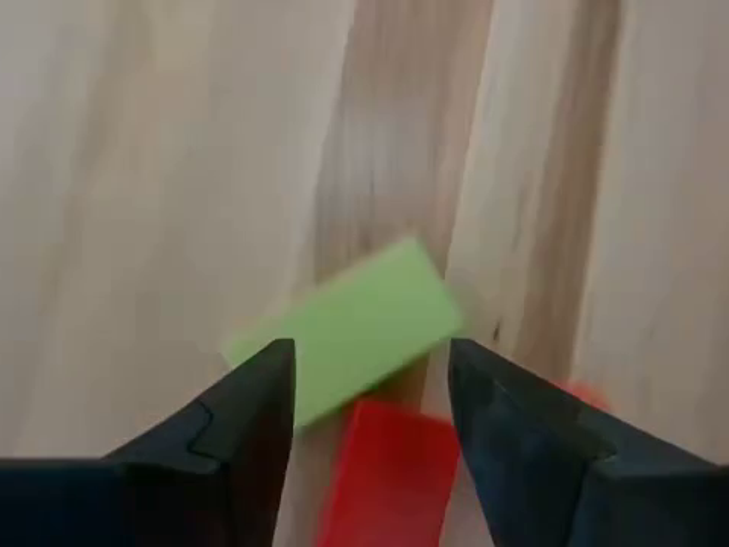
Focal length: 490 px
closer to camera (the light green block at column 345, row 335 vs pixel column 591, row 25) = light green block at column 345, row 335
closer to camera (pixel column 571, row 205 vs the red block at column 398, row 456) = red block at column 398, row 456
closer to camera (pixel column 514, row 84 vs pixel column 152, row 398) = pixel column 152, row 398
